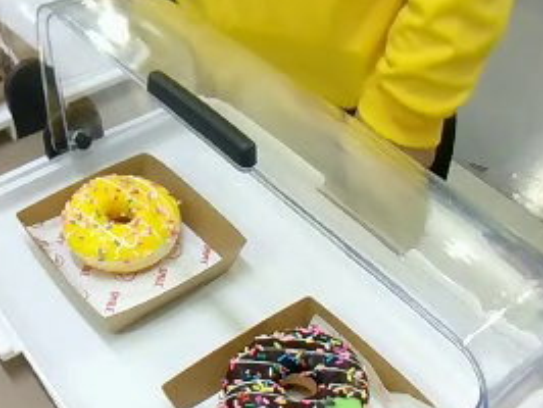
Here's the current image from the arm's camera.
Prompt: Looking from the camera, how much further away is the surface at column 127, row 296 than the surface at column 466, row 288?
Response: 17.8 cm

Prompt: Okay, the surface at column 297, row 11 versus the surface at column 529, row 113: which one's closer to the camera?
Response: the surface at column 297, row 11

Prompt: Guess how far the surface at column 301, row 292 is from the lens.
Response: 56.8 cm

